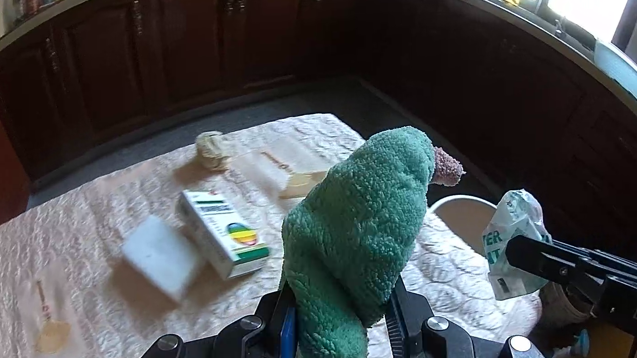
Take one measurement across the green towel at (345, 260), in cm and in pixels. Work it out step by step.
True size: about 4.4 cm
Edges: (282, 228), (393, 286)
Apparent size = sqrt((393 - 282)^2 + (286 - 228)^2) = 125 px
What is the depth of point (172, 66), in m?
0.945
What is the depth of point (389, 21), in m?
1.290
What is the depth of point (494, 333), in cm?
21.3
